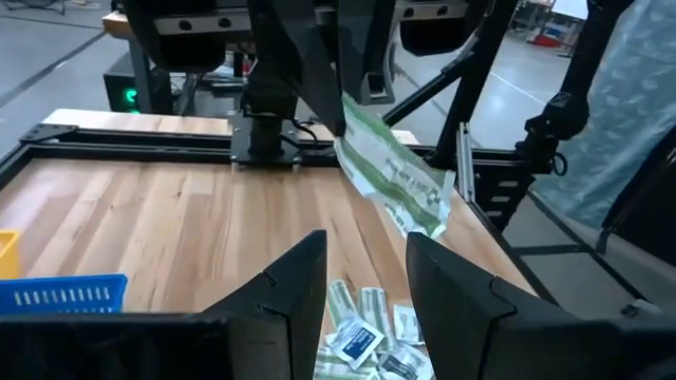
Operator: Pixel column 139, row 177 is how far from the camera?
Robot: Somewhere near 54.0 cm.
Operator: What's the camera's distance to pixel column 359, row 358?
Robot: Its depth is about 35.0 cm.
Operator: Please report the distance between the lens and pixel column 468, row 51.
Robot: Roughly 57.6 cm.
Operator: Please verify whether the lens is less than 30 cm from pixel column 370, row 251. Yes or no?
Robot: No
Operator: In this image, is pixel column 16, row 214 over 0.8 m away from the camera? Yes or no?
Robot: No
